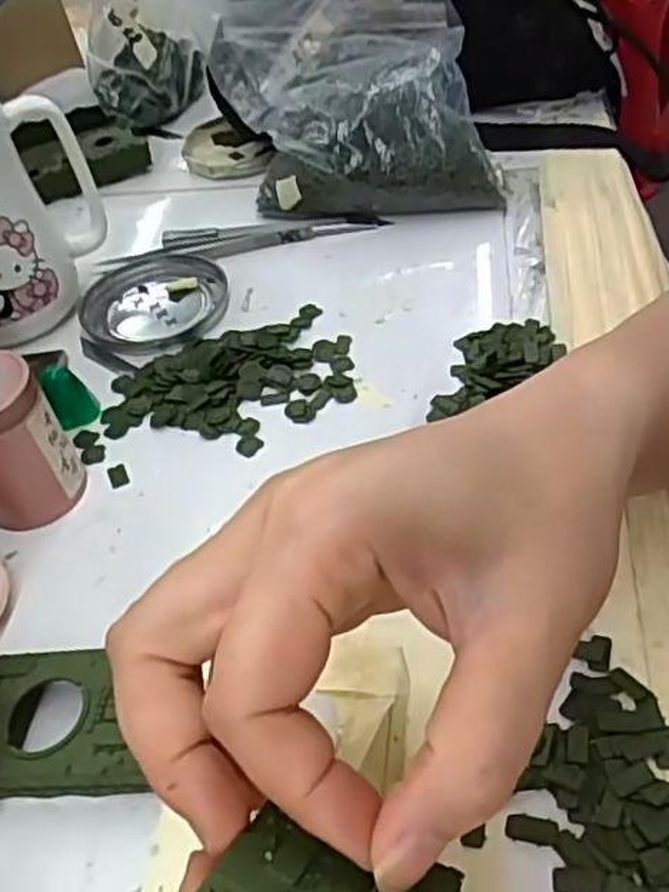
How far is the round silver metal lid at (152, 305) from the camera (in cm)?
45.7
